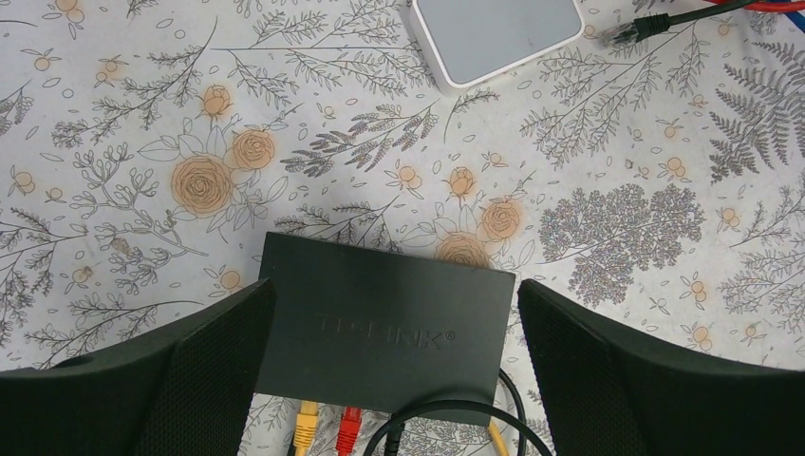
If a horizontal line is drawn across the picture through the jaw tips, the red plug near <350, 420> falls below it.
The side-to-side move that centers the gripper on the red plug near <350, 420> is 3.2 cm left.
